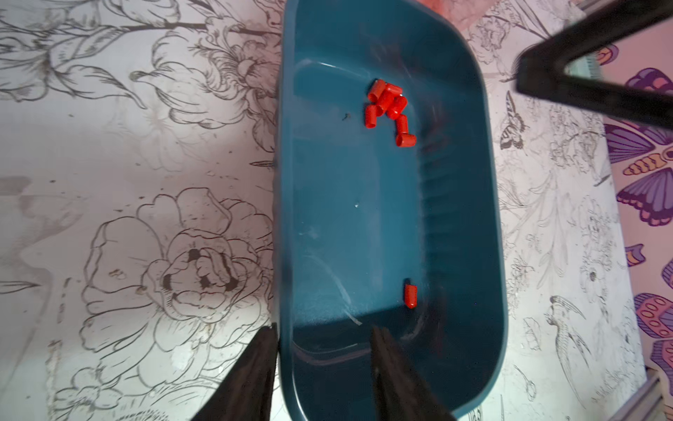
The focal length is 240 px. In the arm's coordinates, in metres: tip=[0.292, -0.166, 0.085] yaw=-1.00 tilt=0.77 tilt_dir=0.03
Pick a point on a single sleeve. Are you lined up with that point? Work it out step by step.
Single sleeve: pixel (410, 295)
Spot straight below the gripper: (275, 304)
Gap right in the picture ~ 0.114 m
Gap up in the picture ~ -0.003 m
Picture right, in the arm's axes = (cos(yaw), sin(yaw)) = (cos(-1.00), sin(-1.00)) = (0.540, -0.841)
Picture up, in the arm's axes = (-sin(yaw), cos(yaw)) = (0.841, 0.540)
Move = gap right * picture right + gap up * picture up = 0.114 * (0.540, -0.841) + (-0.003) * (0.841, 0.540) = (0.059, -0.097) m
New position = tip + move = (0.292, -0.166) + (0.059, -0.097) = (0.351, -0.263) m
Distance to move = sqrt(0.059**2 + (-0.097)**2) = 0.114 m
Lined up (within 0.02 m)? 0.114 >= 0.02, so no
